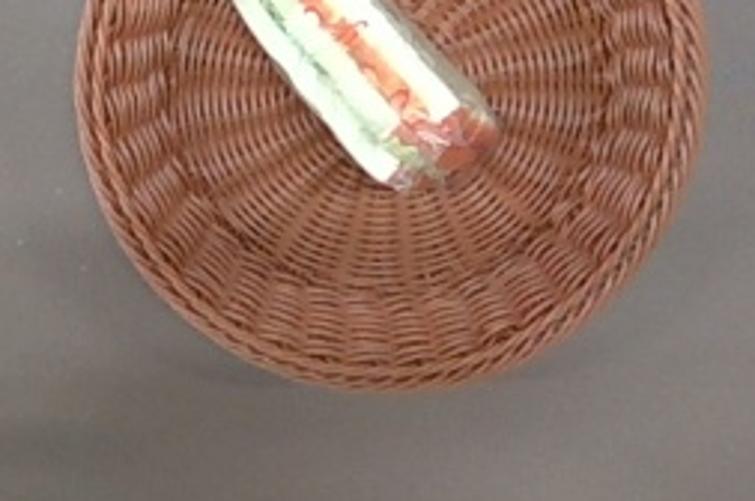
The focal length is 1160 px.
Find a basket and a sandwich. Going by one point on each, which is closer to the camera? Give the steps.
Basket: pixel (156, 132), depth ≈ 58.1 cm
Sandwich: pixel (359, 52), depth ≈ 49.1 cm
Compare the depths: 49.1 < 58.1
Closer: sandwich
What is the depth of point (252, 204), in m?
0.60
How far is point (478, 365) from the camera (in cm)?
57.5
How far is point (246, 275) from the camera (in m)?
0.60
